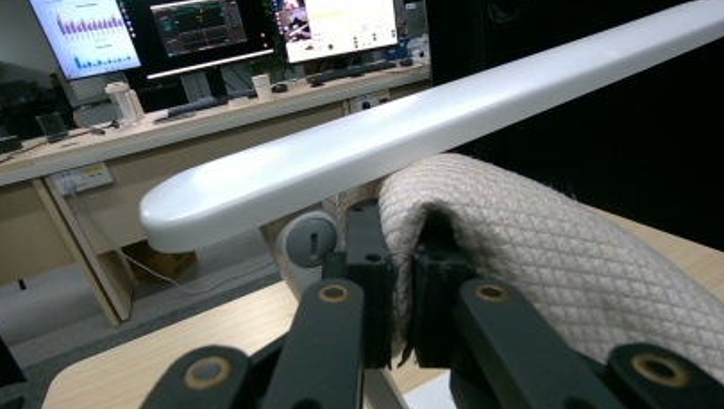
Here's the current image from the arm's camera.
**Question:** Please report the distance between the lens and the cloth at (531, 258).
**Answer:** 8.3cm

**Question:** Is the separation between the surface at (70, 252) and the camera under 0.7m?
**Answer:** no

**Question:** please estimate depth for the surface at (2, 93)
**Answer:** 392.1cm

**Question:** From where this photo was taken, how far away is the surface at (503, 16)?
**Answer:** 138.0cm

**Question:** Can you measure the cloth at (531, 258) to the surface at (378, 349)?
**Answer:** 3.8cm

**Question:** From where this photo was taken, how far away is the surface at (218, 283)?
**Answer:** 182.8cm

